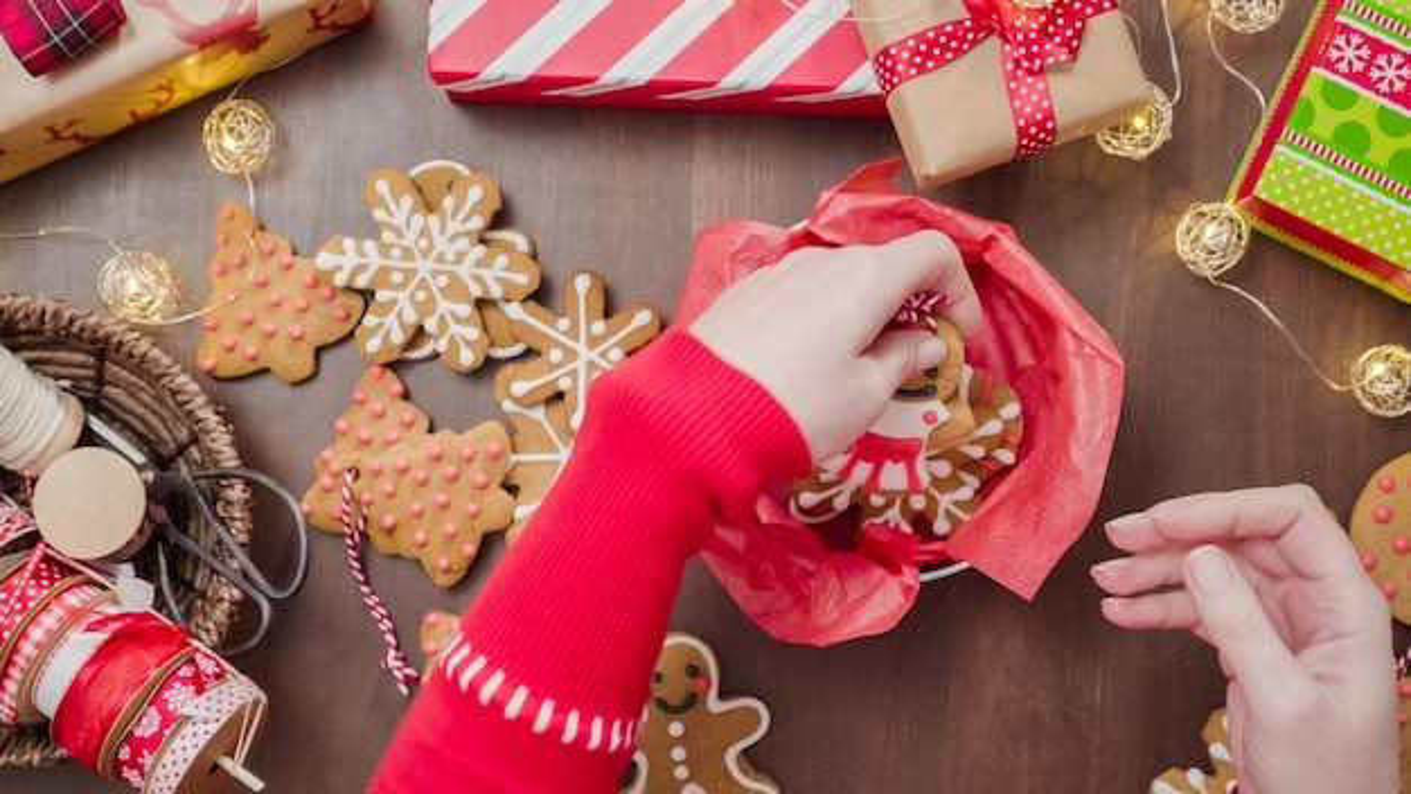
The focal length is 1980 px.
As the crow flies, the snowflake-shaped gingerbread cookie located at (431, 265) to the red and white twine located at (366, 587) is 16.4 cm.
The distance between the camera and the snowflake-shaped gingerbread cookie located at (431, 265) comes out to 99.0 cm.
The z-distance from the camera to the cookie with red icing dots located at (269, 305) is 99.7 cm.
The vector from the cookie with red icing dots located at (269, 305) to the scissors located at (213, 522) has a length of 12.0 cm.
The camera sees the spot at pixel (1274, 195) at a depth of 96.0 cm.
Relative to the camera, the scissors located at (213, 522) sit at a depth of 94.1 cm.
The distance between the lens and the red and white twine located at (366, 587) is 97.9 cm.
